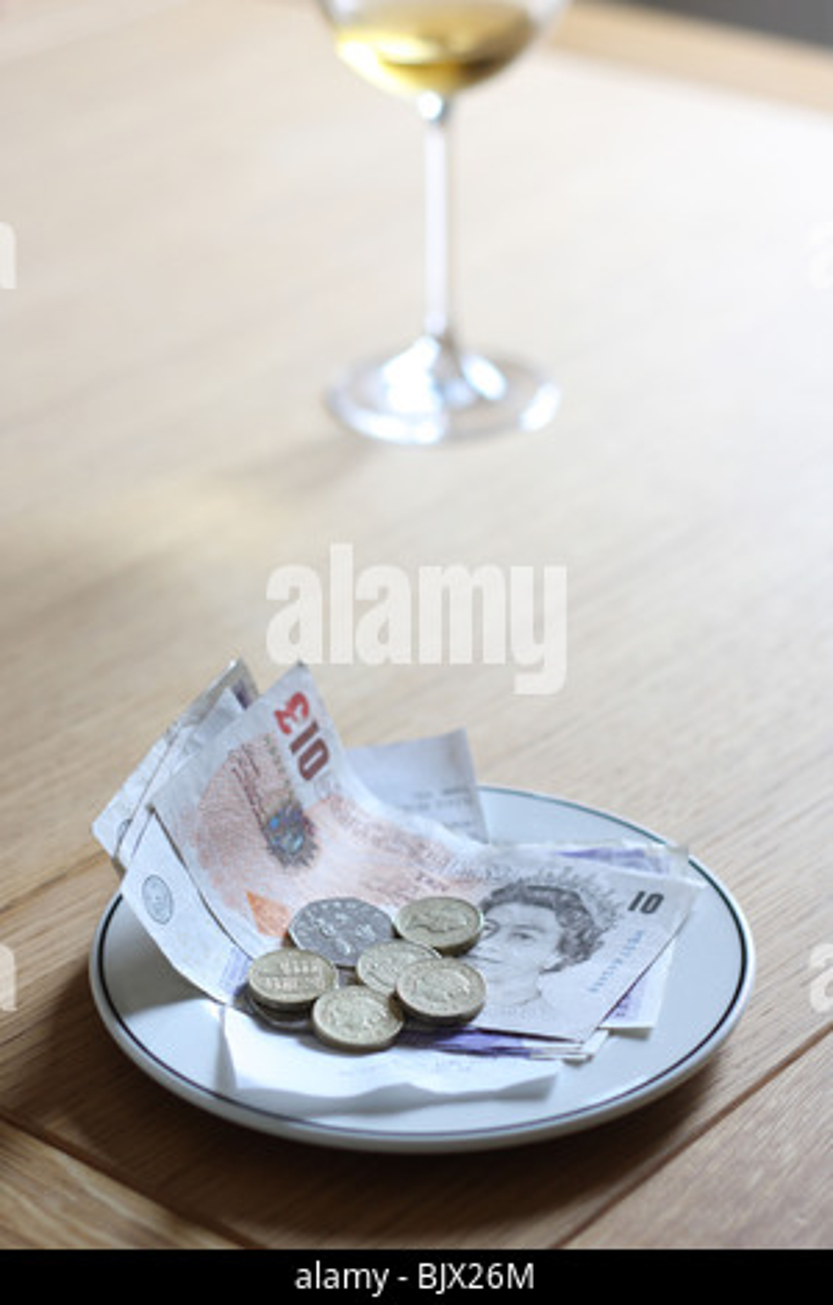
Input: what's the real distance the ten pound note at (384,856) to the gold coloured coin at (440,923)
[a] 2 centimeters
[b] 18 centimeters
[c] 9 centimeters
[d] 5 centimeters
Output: d
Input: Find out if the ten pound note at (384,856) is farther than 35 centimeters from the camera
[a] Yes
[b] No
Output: a
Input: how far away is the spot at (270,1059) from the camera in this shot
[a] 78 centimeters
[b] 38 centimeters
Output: a
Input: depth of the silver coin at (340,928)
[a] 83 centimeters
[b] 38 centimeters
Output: a
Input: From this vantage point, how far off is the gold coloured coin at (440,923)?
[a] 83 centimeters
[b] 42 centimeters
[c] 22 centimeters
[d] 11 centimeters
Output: a
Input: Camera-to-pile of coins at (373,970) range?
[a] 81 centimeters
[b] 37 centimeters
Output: a
